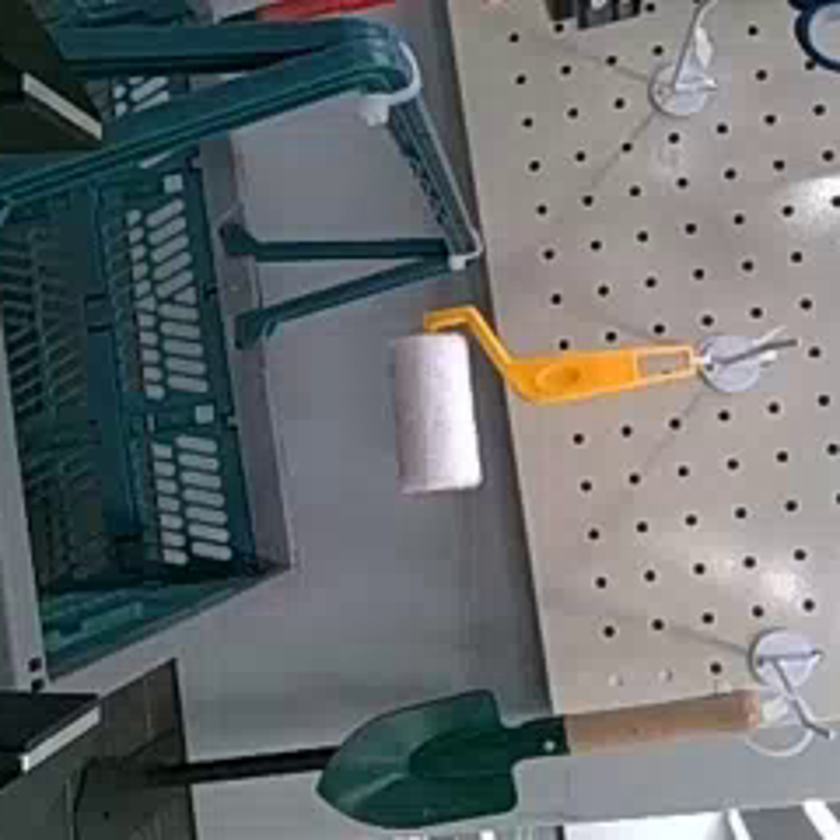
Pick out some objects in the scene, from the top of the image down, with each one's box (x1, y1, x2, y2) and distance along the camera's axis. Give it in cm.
1. metal pegboard hook: [651, 0, 718, 119], 46.2 cm
2. metal pegboard hook: [696, 326, 798, 396], 44.6 cm
3. metal pegboard hook: [746, 630, 836, 760], 43.3 cm

